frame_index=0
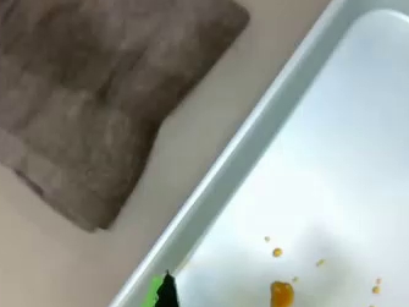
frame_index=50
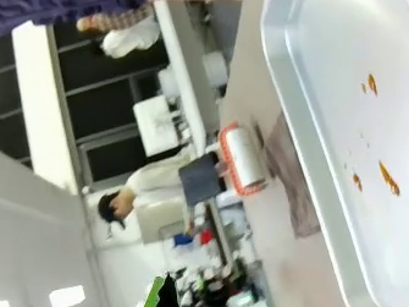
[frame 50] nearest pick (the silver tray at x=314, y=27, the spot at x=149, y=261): silver tray at x=314, y=27
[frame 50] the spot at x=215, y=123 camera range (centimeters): 203
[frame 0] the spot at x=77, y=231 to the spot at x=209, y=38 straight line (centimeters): 13
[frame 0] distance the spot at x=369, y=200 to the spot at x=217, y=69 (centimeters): 12
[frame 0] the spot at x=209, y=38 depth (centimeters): 25
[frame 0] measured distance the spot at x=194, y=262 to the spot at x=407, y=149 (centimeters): 14
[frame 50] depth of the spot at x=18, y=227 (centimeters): 362
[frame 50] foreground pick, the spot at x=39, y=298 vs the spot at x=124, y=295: spot at x=39, y=298
